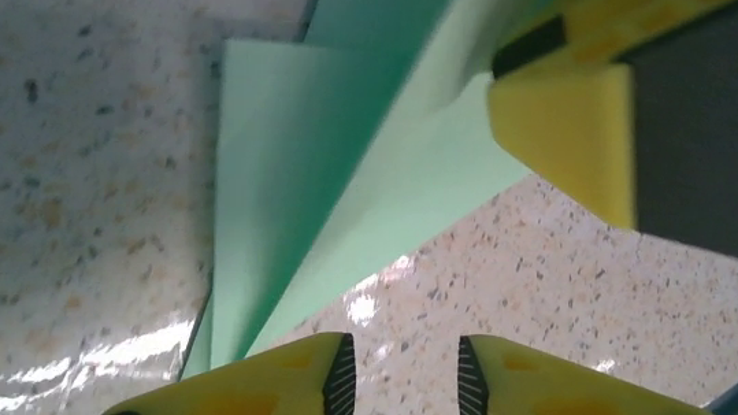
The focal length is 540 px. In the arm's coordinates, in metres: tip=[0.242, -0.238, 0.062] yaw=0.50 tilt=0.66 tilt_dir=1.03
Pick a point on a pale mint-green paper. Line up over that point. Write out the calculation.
Pale mint-green paper: pixel (355, 148)
Where the gripper would land: (294, 269)
Error right in the picture ≈ 0.019 m
Error up in the picture ≈ 0.030 m
Picture right, in the arm's axes = (cos(yaw), sin(yaw)) = (cos(0.50), sin(0.50)) = (0.878, 0.479)
Picture up, in the arm's axes = (-sin(yaw), cos(yaw)) = (-0.479, 0.878)
Move = error right × picture right + error up × picture up = 0.019 × (0.878, 0.479) + 0.030 × (-0.479, 0.878) = (0.002, 0.035) m
New position = tip + move = (0.242, -0.238) + (0.002, 0.035) = (0.244, -0.203) m
Length of the move = √(0.002² + 0.035²) = 0.035 m
Lined up before moving (within 0.02 m)? 0.035 ≥ 0.02, so no
